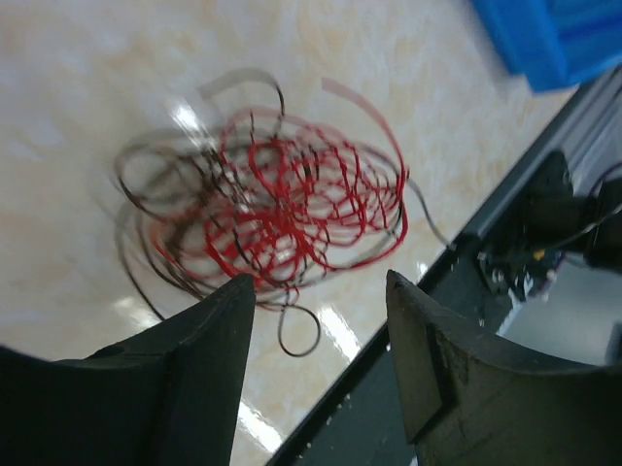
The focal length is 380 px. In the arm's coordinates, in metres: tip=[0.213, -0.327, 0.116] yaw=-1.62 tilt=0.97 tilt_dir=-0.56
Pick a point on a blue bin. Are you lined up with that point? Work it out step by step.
Blue bin: pixel (565, 53)
Spot straight below the gripper: (224, 255)
Error right in the image ≈ 0.318 m
Error up in the image ≈ 0.173 m
Image right, in the arm's axes = (cos(yaw), sin(yaw)) = (cos(-1.62), sin(-1.62)) = (-0.049, -0.999)
Image up, in the arm's axes = (-sin(yaw), cos(yaw)) = (0.999, -0.049)
Move = error right × image right + error up × image up = 0.318 × (-0.049, -0.999) + 0.173 × (0.999, -0.049) = (0.157, -0.326) m
Goal = tip + move = (0.213, -0.327) + (0.157, -0.326) = (0.370, -0.653) m
Length of the move = √(0.157² + (-0.326)²) = 0.362 m
Lined up (within 0.02 m)? 0.362 ≥ 0.02, so no
